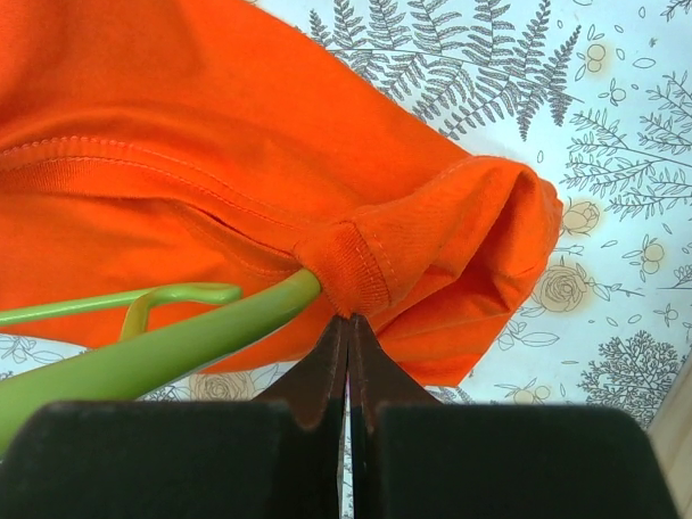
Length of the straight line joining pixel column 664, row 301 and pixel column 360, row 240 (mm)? About 192 millimetres
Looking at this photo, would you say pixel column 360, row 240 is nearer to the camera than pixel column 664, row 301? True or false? True
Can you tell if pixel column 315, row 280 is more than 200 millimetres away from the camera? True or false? False
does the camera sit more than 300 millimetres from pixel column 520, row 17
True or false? False
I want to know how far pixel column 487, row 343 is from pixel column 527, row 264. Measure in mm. About 53 millimetres
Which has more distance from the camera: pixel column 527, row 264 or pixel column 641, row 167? Pixel column 641, row 167
